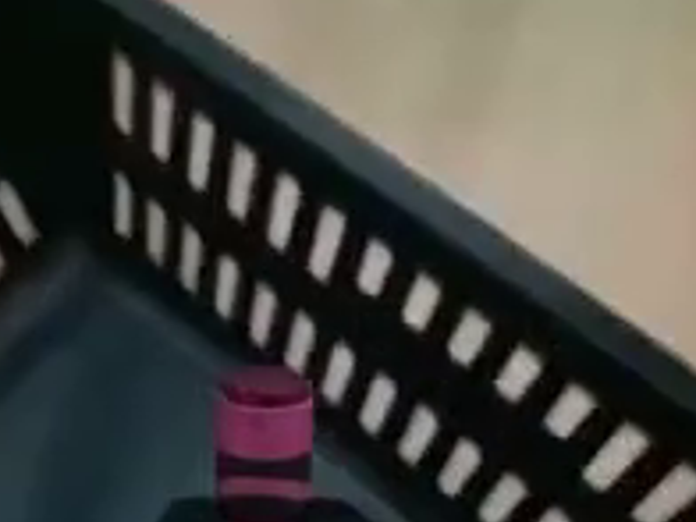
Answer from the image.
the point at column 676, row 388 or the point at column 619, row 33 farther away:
The point at column 619, row 33.
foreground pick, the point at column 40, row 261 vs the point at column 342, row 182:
The point at column 342, row 182.
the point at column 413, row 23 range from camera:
21.2 centimeters.
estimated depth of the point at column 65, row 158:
16.6 centimeters.
